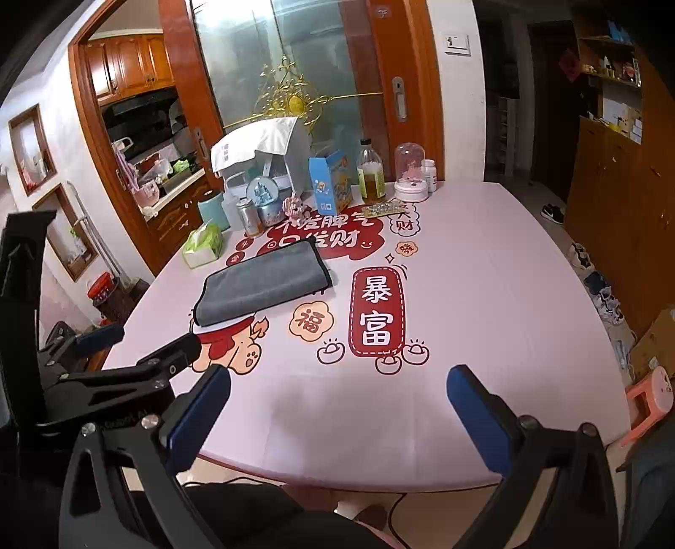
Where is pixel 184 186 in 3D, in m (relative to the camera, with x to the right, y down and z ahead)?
(-1.167, -0.781, 1.576)

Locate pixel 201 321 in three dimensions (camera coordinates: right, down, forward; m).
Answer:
(-0.282, 0.064, 0.474)

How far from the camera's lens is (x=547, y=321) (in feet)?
1.156

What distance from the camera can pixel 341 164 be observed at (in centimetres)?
67.7

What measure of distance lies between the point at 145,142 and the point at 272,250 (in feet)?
7.191

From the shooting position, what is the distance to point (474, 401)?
0.283 ft

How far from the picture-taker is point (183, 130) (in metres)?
1.839

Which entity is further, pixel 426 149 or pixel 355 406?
pixel 426 149

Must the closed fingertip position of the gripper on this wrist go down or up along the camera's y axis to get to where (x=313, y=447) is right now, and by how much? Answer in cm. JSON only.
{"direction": "down", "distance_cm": 17.1}

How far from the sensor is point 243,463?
0.286 m

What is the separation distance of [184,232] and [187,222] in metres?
0.093

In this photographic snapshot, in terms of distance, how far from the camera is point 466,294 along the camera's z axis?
17.19 inches

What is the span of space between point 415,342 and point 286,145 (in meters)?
0.636

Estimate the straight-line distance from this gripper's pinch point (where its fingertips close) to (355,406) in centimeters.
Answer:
23.7

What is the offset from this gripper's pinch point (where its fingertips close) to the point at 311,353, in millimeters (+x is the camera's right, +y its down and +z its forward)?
(-45, 65, 278)

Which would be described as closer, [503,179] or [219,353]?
[219,353]

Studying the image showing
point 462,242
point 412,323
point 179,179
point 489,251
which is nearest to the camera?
point 412,323

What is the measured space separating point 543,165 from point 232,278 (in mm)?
3588

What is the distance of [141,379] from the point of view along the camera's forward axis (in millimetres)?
97

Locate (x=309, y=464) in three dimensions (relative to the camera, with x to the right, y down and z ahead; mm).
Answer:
(-38, 226, 279)

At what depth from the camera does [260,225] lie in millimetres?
709

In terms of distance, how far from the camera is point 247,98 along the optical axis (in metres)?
0.711

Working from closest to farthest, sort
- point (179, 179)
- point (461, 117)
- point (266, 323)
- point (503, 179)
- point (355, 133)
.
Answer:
point (266, 323) → point (461, 117) → point (355, 133) → point (179, 179) → point (503, 179)

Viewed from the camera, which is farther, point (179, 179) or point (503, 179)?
point (503, 179)

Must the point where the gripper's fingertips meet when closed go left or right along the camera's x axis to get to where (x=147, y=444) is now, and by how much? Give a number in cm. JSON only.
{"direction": "left", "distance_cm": 6.2}

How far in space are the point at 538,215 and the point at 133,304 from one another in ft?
11.249

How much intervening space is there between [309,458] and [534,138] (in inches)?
145.91
